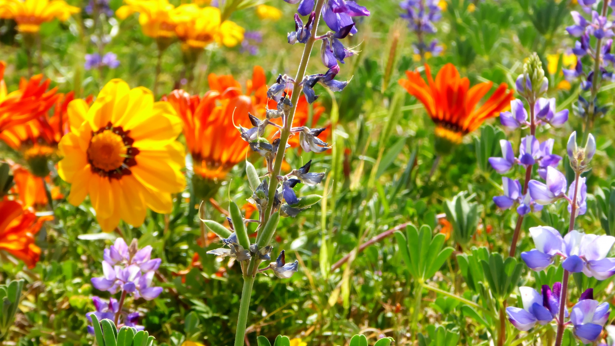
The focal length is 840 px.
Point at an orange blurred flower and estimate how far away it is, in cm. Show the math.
Pixel: (455, 101)
Edge pixels: (399, 83), (499, 113)
Span in the image = √((499 − 399)² + (113 − 83)²) = 104 px
Physical span ≈ 7.2 cm
Depth = focal length × physical span ÷ span in the image = 840 × 7.2 ÷ 104 = 58.2 cm
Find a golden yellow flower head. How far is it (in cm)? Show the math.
Pixel: (123, 154)
Edge pixels: (117, 79), (128, 222)
Span in the image = √((128 − 117)² + (222 − 79)²) = 143 px
Physical span ≈ 8.1 cm
Depth = focal length × physical span ÷ span in the image = 840 × 8.1 ÷ 143 = 47.6 cm
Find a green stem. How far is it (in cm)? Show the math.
Pixel: (245, 303)
Edge pixels: (238, 345), (253, 257)
Span in the image = √((253 − 238)² + (345 − 257)²) = 89 px
Physical span ≈ 3.8 cm
Depth = focal length × physical span ÷ span in the image = 840 × 3.8 ÷ 89 = 35.9 cm
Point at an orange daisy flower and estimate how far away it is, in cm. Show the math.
Pixel: (218, 121)
Edge pixels: (195, 174), (256, 66)
Span in the image = √((256 − 195)² + (174 − 66)²) = 124 px
Physical span ≈ 7.4 cm
Depth = focal length × physical span ÷ span in the image = 840 × 7.4 ÷ 124 = 50.1 cm
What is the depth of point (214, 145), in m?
0.496
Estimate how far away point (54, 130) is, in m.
0.547
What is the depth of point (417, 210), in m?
0.550
